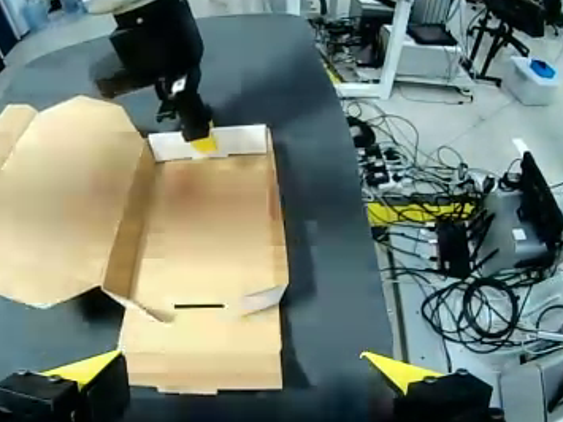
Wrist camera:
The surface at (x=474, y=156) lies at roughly 1.488m from the camera.
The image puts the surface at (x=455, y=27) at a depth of 1.687m.
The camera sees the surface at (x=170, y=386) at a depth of 0.231m.
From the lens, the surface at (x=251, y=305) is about 0.280m away.
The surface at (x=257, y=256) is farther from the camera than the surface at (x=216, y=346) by 0.053m.
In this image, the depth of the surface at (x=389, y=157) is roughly 1.388m.
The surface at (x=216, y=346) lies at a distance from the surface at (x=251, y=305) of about 0.047m.
